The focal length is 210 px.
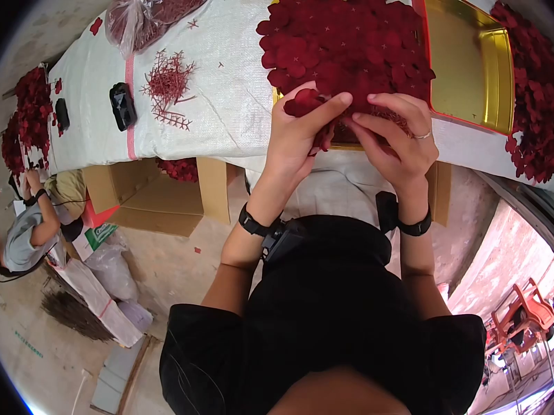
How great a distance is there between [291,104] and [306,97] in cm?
1.7

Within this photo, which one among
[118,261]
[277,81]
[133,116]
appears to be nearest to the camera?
[277,81]

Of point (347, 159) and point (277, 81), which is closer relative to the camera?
point (277, 81)

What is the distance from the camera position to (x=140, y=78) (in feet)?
1.05

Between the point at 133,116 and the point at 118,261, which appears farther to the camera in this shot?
the point at 118,261

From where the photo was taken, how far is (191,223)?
2.297 ft

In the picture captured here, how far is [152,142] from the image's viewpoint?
37.5 cm

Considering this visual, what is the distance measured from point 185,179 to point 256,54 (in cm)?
80.0

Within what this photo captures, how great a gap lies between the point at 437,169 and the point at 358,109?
632 mm

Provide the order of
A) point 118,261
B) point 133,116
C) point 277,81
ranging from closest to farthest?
point 277,81 < point 133,116 < point 118,261

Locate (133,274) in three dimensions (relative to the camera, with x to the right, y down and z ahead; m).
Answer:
(-1.379, 0.628, 1.625)

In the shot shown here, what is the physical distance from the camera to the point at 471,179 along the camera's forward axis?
2.806ft

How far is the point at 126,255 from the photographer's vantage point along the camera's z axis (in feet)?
5.05

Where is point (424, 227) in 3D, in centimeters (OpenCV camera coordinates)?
(21.8, 2.9, 26.2)

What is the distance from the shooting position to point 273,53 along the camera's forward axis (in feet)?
0.80

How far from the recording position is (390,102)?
153mm

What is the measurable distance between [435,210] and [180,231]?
0.95 metres

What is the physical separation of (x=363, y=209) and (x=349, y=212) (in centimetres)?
3.1

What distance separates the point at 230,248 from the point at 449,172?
0.70 metres

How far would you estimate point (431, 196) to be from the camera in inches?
26.87

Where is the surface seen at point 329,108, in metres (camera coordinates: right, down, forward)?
(0.049, -0.095, 0.184)

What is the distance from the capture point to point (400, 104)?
14.7 cm
